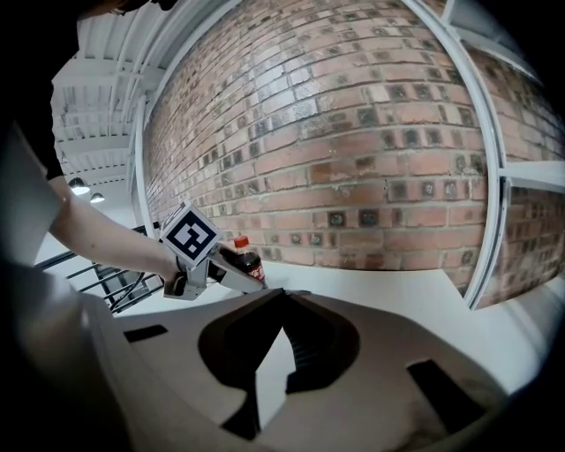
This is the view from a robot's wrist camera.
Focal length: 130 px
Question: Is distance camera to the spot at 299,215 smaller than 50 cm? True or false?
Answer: true

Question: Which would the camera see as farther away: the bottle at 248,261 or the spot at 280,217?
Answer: The spot at 280,217 is more distant.

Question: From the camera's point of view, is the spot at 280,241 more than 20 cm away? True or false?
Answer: true

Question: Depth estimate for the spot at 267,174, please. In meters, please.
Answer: 0.404 m.

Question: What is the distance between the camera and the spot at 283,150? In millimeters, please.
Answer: About 357 mm.

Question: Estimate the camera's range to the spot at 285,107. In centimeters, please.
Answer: About 31.5 cm.

